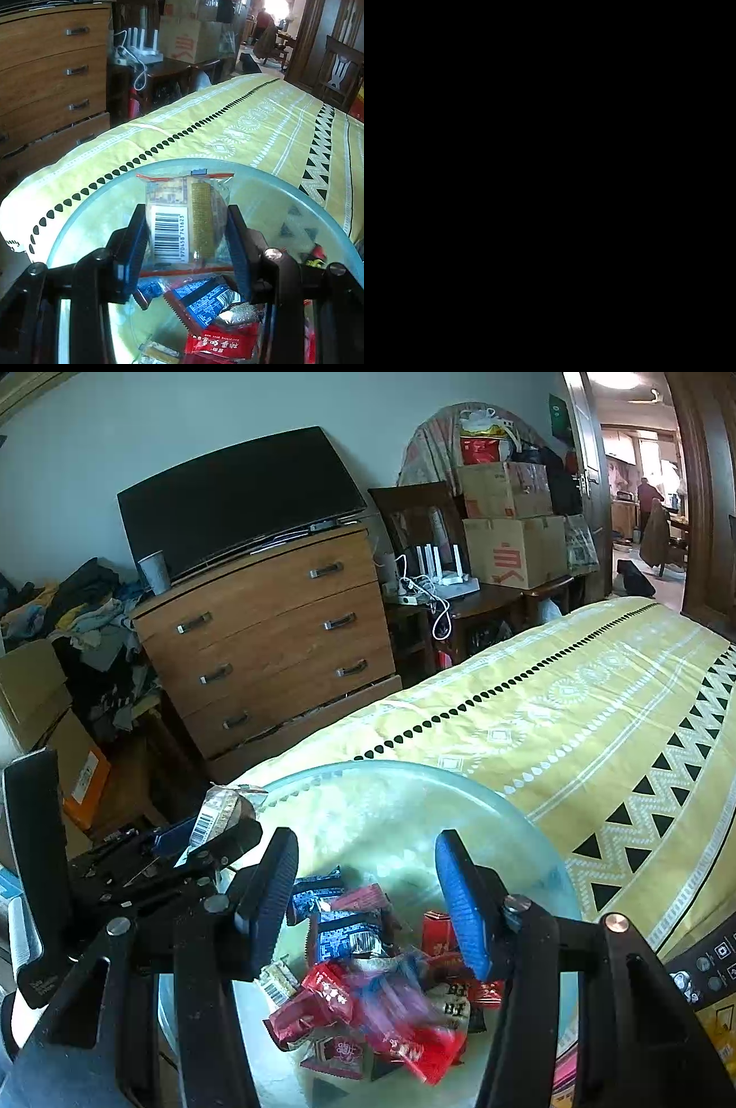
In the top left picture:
1. Find the depth of the barcode at pixel (183, 215). Report lengths in cm. Reply in plain English.
The barcode at pixel (183, 215) sits 10 cm from the camera.
2. Estimate how far the spot at (310, 190) lies from the yellow patterned bedspread at pixel (259, 123) in the physical scene. Report lengths in cm. Reply in plain English.
The segment joining the yellow patterned bedspread at pixel (259, 123) and the spot at (310, 190) has a length of 28 cm.
3. Find the depth of the yellow patterned bedspread at pixel (259, 123). Report lengths in cm. Reply in plain English.
In this image, the depth of the yellow patterned bedspread at pixel (259, 123) is roughly 65 cm.
4. Which is further off, the spot at (276, 68) or the spot at (119, 61)? Reply in plain English.
Looking at the spot at (276, 68) and the spot at (119, 61), the one further back is the spot at (276, 68).
5. distance from camera to the spot at (219, 72)? Report lengths in cm. Reply in plain English.
The camera sees the spot at (219, 72) at a depth of 181 cm.
6. Please report the distance between the lens and the spot at (310, 190). Report lengths in cm. Reply in plain English.
The spot at (310, 190) has a depth from the camera of 47 cm.
7. I want to know how far the spot at (269, 66) is from the camera. Report lengths in cm. Reply in plain English.
The z-distance from the camera to the spot at (269, 66) is 334 cm.
8. Measured from the camera, is the spot at (97, 114) farther than the spot at (199, 203)? (Y/N)
Y
